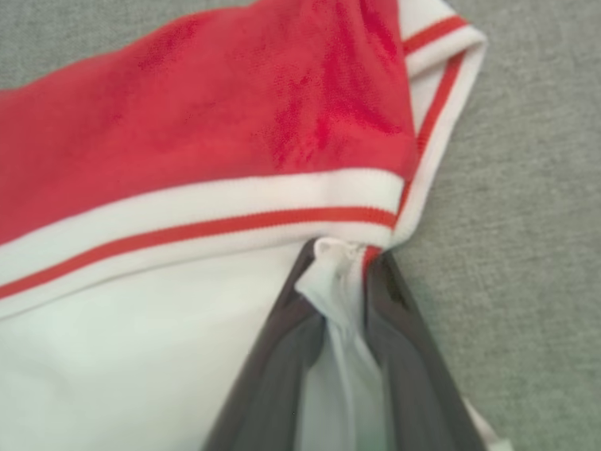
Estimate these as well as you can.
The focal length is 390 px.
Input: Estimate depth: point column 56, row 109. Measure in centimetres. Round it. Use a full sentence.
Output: From the lens, point column 56, row 109 is about 11 centimetres away.
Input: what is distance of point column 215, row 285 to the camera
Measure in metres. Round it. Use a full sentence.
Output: Point column 215, row 285 lies at roughly 0.10 metres from the camera.
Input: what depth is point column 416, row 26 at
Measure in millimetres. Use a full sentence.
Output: Looking through the camera, point column 416, row 26 is about 93 millimetres away.
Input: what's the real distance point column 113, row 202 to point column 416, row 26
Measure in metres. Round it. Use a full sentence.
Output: The straight-line distance between point column 113, row 202 and point column 416, row 26 is 0.09 metres.
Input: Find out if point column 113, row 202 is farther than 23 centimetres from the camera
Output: Nope.
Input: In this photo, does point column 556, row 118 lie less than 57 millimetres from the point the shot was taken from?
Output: Nope.
